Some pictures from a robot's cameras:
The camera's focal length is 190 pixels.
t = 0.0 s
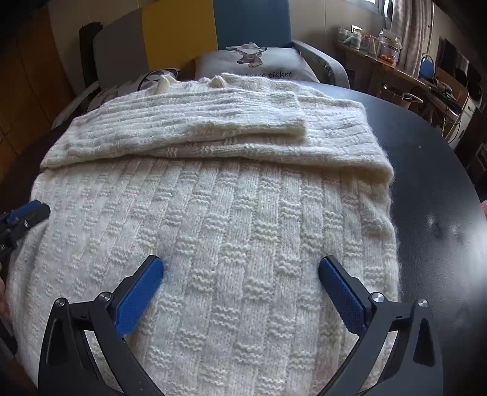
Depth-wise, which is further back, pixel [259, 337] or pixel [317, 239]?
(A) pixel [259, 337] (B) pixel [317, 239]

(B) pixel [317, 239]

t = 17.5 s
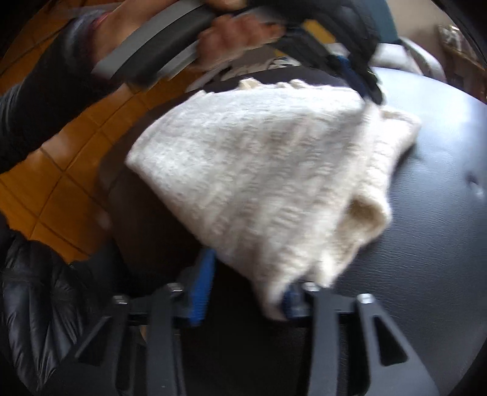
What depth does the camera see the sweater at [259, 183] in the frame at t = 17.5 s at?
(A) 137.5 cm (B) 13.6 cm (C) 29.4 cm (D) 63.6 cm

(B) 13.6 cm

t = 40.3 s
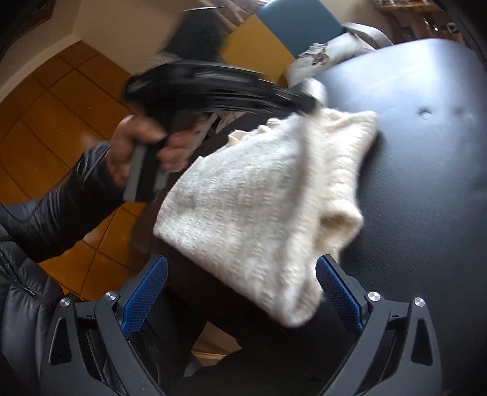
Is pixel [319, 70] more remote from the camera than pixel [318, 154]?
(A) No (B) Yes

(B) Yes

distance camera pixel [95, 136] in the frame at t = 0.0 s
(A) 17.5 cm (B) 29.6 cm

(A) 17.5 cm

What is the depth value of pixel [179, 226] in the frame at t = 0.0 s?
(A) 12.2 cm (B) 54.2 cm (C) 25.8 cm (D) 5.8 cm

(A) 12.2 cm

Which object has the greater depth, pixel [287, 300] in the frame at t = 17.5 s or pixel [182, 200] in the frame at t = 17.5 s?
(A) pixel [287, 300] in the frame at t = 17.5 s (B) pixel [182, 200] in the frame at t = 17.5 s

(B) pixel [182, 200] in the frame at t = 17.5 s

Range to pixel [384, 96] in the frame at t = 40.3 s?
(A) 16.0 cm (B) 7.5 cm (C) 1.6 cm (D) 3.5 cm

(A) 16.0 cm

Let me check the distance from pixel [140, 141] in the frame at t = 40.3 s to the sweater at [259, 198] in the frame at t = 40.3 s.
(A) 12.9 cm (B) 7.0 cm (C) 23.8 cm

(A) 12.9 cm

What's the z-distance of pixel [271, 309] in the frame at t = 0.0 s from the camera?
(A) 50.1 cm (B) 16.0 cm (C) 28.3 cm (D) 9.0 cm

(D) 9.0 cm

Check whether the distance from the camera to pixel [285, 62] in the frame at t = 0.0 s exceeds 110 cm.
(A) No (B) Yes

(A) No

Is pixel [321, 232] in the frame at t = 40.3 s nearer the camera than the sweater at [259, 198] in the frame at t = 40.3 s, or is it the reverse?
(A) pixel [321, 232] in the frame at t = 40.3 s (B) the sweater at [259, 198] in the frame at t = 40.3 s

(A) pixel [321, 232] in the frame at t = 40.3 s

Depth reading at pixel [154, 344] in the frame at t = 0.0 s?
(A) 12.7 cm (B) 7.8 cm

(B) 7.8 cm

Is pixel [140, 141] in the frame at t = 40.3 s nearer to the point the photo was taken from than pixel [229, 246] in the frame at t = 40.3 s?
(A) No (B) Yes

(B) Yes

